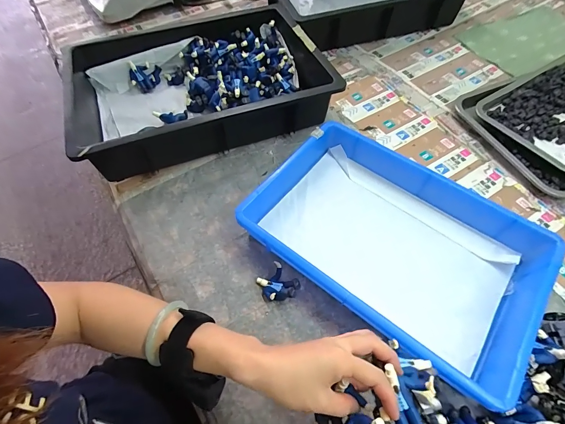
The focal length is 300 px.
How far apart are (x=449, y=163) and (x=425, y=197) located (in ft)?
0.397

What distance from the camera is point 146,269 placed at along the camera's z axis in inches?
16.91

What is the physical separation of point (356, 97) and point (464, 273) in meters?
0.404

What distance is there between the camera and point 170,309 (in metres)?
0.308

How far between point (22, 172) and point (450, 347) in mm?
2178

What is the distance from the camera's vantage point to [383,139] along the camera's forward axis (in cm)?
58.3

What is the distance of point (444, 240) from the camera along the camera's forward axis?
467 millimetres

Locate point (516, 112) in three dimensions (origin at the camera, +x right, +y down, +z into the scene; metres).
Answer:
(0.446, -0.190, 0.591)

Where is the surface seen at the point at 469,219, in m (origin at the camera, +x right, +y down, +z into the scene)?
(0.282, 0.011, 0.465)

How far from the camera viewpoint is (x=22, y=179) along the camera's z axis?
1637 millimetres

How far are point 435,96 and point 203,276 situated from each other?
23.63 inches

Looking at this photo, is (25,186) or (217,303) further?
(25,186)

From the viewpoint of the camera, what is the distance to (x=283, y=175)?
1.550 ft

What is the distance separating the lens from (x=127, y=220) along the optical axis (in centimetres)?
47.6

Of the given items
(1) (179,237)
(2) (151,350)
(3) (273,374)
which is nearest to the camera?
(3) (273,374)

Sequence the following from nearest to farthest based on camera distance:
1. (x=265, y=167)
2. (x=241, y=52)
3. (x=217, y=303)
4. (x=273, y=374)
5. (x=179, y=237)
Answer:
(x=273, y=374) → (x=217, y=303) → (x=179, y=237) → (x=265, y=167) → (x=241, y=52)

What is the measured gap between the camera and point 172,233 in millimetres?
461

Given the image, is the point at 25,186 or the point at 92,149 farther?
the point at 25,186

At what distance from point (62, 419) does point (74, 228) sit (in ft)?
4.813

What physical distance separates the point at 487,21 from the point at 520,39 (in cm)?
10.0

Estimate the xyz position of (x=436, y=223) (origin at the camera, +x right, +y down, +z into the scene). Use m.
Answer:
(0.239, 0.018, 0.478)

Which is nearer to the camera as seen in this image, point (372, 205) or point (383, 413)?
point (383, 413)

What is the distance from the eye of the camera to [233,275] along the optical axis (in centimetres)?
42.7
